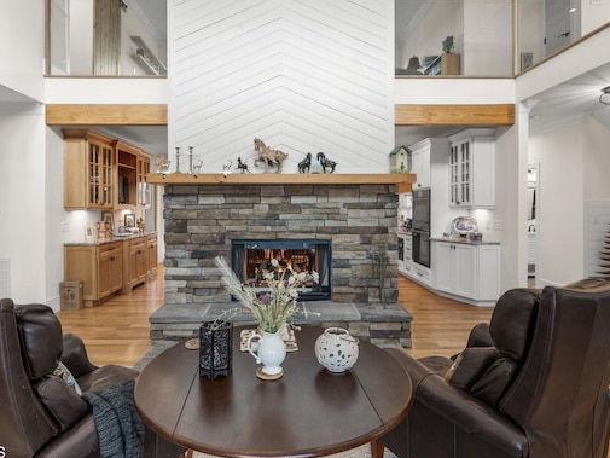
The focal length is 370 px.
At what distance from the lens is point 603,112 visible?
5194 mm

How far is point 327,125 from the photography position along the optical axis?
4.09m

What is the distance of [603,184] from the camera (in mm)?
5534

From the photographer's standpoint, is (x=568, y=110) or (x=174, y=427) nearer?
(x=174, y=427)

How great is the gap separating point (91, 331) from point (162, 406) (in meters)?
3.13

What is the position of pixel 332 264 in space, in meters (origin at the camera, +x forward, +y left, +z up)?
(4.17, -0.30, -0.38)

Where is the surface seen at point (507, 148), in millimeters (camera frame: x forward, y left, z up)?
(4875, -2565, 1035)

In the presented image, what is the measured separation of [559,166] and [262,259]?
4830mm

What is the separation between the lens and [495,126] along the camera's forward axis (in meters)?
4.91

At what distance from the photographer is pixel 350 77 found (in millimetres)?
4088

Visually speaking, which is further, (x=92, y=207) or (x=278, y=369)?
(x=92, y=207)

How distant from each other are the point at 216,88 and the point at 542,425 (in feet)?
12.7

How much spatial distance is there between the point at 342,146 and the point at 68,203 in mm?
3692

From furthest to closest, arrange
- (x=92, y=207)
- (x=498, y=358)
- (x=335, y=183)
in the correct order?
(x=92, y=207)
(x=335, y=183)
(x=498, y=358)

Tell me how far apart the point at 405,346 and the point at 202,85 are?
344cm

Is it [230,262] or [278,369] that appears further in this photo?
[230,262]

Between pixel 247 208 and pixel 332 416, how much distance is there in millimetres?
2986

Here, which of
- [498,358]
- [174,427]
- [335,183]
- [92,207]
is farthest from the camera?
[92,207]

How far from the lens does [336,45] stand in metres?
4.05

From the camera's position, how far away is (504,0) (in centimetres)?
484

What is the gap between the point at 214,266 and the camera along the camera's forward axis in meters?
4.09

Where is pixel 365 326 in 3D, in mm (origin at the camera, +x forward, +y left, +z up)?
(3730, -582, -957)

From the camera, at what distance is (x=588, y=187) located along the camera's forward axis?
5523mm
